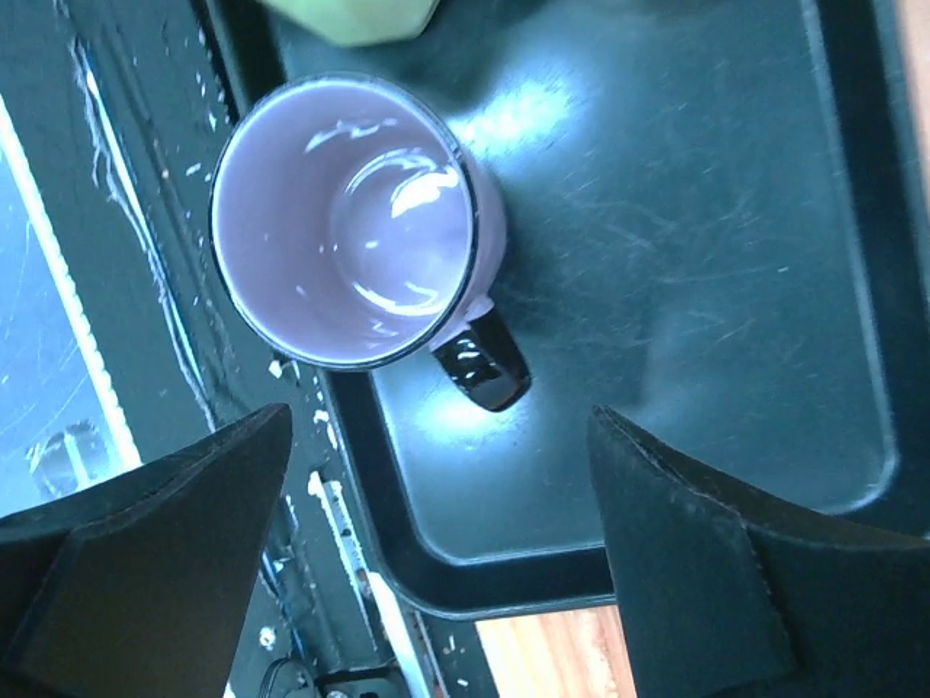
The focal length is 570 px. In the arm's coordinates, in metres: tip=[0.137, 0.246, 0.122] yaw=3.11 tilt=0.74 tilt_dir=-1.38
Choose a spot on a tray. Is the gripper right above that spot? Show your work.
Tray: pixel (702, 160)
Going straight down, the gripper lands at: (461, 390)
Error right in the picture ≈ 0.083 m
Error up in the picture ≈ 0.081 m
Picture right, in the arm's axes = (cos(yaw), sin(yaw)) = (cos(3.11), sin(3.11)) = (-1.000, 0.032)
Picture up, in the arm's axes = (-sin(yaw), cos(yaw)) = (-0.032, -1.000)
Move = error right · picture right + error up · picture up = 0.083 · (-1.000, 0.032) + 0.081 · (-0.032, -1.000) = (-0.086, -0.078) m
Goal = tip + move = (0.137, 0.246) + (-0.086, -0.078) = (0.051, 0.168) m
Length of the move = √((-0.086)² + (-0.078)²) = 0.116 m
Lined up (within 0.02 m)? 0.116 ≥ 0.02, so no
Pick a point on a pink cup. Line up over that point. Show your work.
Pink cup: pixel (359, 229)
Going straight down, the gripper lands at: (461, 390)
Error right in the picture ≈ -0.061 m
Error up in the picture ≈ 0.055 m
Picture right, in the arm's axes = (cos(yaw), sin(yaw)) = (cos(3.11), sin(3.11)) = (-1.000, 0.032)
Picture up, in the arm's axes = (-sin(yaw), cos(yaw)) = (-0.032, -1.000)
Move = error right · picture right + error up · picture up = -0.061 · (-1.000, 0.032) + 0.055 · (-0.032, -1.000) = (0.059, -0.057) m
Goal = tip + move = (0.137, 0.246) + (0.059, -0.057) = (0.196, 0.189) m
Length of the move = √(0.059² + (-0.057)²) = 0.082 m
Lined up to begin with (within 0.02 m)? 0.082 ≥ 0.02, so no
